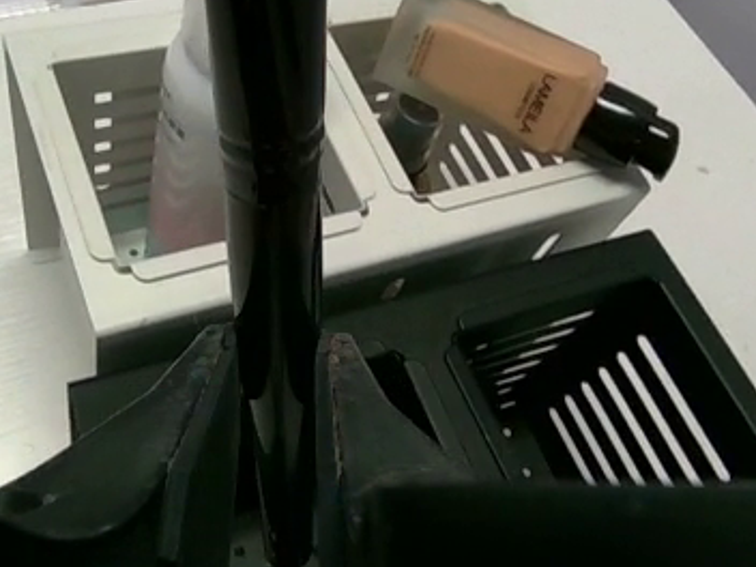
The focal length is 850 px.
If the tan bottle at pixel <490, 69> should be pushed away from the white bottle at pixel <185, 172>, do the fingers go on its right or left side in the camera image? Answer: left
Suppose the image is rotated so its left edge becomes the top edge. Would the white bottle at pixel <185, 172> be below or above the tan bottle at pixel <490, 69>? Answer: above
